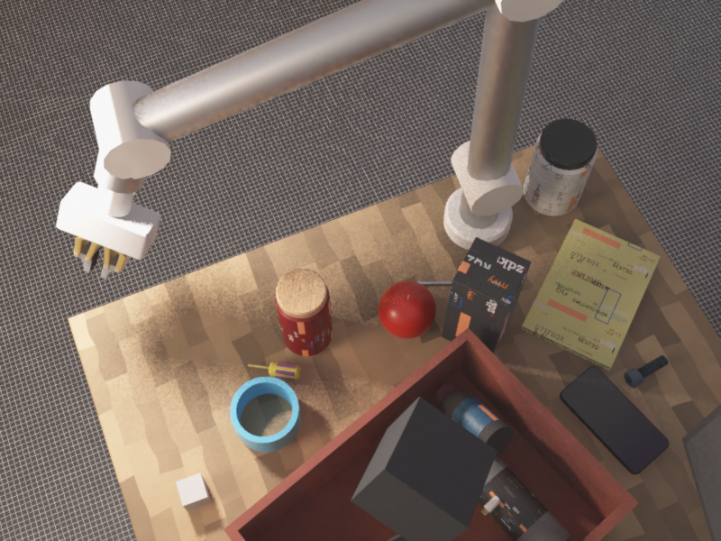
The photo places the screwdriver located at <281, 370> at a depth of 1.31 m.
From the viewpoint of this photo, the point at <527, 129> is 2.55 m away.
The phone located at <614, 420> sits 1.29 m from the camera.
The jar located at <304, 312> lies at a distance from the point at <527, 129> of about 1.51 m.
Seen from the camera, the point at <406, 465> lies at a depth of 1.05 m.
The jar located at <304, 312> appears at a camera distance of 1.21 m.
